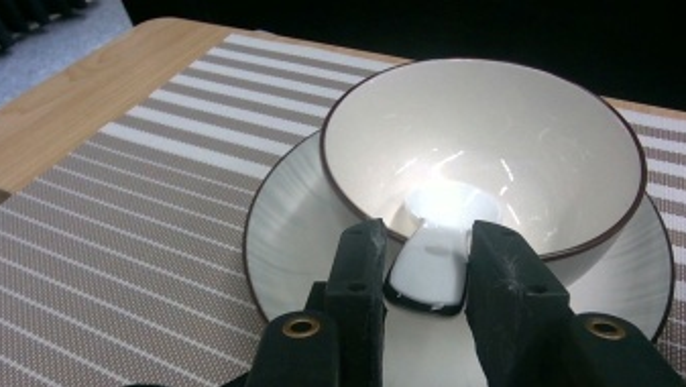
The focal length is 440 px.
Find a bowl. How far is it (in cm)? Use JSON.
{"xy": [487, 125], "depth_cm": 19.8}
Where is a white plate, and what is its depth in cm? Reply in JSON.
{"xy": [302, 216], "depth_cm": 21.5}
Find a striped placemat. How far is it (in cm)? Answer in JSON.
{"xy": [106, 304], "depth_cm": 20.5}
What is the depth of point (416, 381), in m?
0.165
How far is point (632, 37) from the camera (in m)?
0.956
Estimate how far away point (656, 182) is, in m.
0.248
